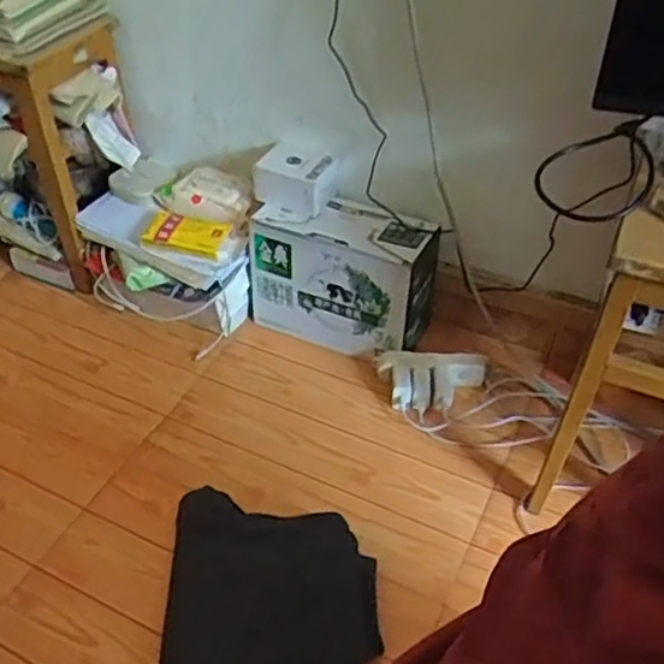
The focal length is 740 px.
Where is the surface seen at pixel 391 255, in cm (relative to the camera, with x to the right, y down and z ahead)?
(8.8, -11.3, 110.9)

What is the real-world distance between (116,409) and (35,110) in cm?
47.1

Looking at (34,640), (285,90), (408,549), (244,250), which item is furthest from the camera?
(244,250)

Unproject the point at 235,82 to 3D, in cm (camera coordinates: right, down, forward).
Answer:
(-14.6, -37.4, 112.2)

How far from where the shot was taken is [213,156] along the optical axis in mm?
1282

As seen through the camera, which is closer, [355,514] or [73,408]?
[355,514]

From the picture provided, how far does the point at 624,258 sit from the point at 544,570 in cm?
57.5

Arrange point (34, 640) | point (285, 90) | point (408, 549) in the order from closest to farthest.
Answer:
1. point (34, 640)
2. point (408, 549)
3. point (285, 90)

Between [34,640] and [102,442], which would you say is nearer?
[34,640]

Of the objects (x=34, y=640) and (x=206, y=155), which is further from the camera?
(x=206, y=155)

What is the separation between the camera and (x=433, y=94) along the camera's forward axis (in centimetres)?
99.1

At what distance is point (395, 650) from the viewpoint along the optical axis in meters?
0.877

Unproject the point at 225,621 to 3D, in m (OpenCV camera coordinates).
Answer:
(-0.127, 0.345, 0.871)

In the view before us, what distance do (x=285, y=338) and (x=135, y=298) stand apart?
0.868 feet

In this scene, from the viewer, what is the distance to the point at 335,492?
1045mm

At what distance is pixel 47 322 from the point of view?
129.1 centimetres

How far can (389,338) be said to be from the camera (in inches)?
46.73

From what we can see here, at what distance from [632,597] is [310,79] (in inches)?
38.07

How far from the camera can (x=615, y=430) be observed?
1.137 meters

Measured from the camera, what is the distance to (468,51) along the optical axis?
89.5 cm

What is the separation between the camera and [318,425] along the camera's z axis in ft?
3.729

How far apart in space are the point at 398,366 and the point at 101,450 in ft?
1.547

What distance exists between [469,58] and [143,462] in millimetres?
701
